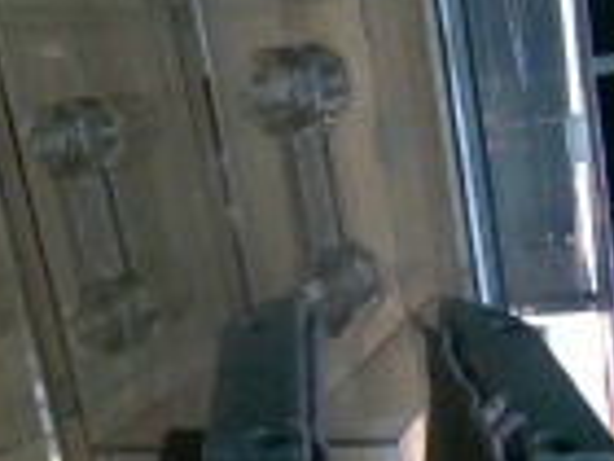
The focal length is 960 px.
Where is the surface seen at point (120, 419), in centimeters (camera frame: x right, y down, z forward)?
(-2.7, 2.8, 13.7)

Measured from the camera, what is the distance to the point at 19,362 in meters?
0.15

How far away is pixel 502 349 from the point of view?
0.303 feet

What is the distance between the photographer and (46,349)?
0.477 feet

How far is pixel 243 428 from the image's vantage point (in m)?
0.08

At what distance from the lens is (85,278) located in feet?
0.45

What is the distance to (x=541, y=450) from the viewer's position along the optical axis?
0.08 meters

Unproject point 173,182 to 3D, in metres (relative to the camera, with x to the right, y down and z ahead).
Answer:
(-0.017, -0.006, 0.120)

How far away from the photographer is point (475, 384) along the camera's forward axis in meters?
0.09

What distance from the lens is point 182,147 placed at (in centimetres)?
11.6

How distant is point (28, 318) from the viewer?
14.5 centimetres
